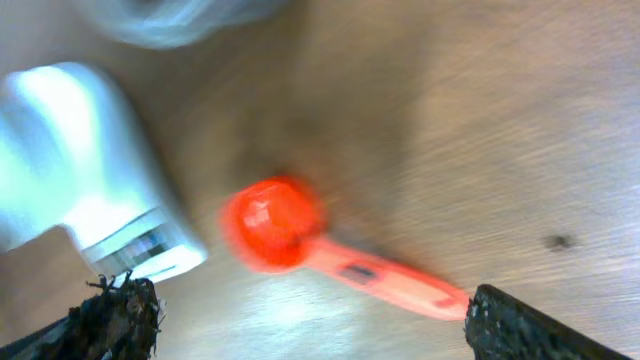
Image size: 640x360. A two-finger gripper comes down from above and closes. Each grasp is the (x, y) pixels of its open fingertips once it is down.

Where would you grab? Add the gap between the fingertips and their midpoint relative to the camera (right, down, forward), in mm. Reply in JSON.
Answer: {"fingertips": [[255, 166], [300, 278]], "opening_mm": 85, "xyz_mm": [-27, 31, 224]}

